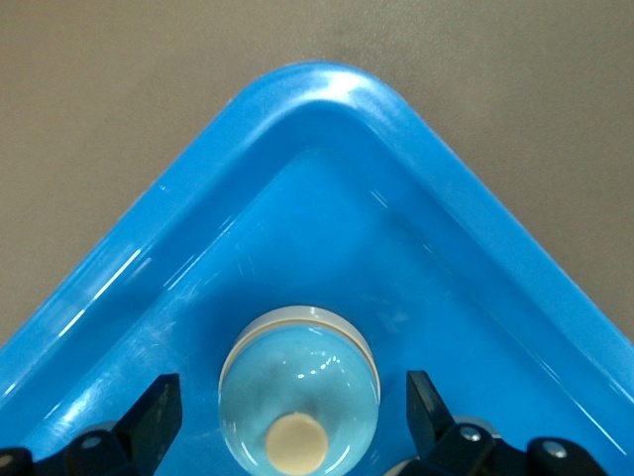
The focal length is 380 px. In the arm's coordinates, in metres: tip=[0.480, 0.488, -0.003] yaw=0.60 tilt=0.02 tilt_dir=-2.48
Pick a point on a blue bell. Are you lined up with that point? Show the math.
Blue bell: at (298, 401)
Going straight down, the gripper lands at: (294, 379)
Gap right in the image ≈ 0.005 m
Gap up in the image ≈ 0.015 m, ignoring height (the point only appears below the landing spot because of the viewpoint)
Image right, in the arm's axes = (cos(yaw), sin(yaw)) = (cos(0.60), sin(0.60)) = (0.825, 0.565)
Image up, in the arm's axes = (-sin(yaw), cos(yaw)) = (-0.565, 0.825)
Move = gap right · image right + gap up · image up = 0.005 · (0.825, 0.565) + 0.015 · (-0.565, 0.825) = (-0.004, 0.015) m
New position = tip + move = (0.480, 0.488) + (-0.004, 0.015) = (0.476, 0.503) m
Length of the move = √((-0.004)² + 0.015²) = 0.016 m
Lined up (within 0.02 m)? 0.016 < 0.02, so yes
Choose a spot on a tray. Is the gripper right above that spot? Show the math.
Tray: at (327, 93)
Going straight down, the gripper lands at: (294, 379)
Gap right in the image ≈ 0.014 m
Gap up in the image ≈ 0.109 m
Image right, in the arm's axes = (cos(yaw), sin(yaw)) = (cos(0.60), sin(0.60)) = (0.825, 0.565)
Image up, in the arm's axes = (-sin(yaw), cos(yaw)) = (-0.565, 0.825)
Move = gap right · image right + gap up · image up = 0.014 · (0.825, 0.565) + 0.109 · (-0.565, 0.825) = (-0.050, 0.098) m
New position = tip + move = (0.480, 0.488) + (-0.050, 0.098) = (0.430, 0.586) m
Length of the move = √((-0.050)² + 0.098²) = 0.110 m
Lined up (within 0.02 m)? 0.110 ≥ 0.02, so no
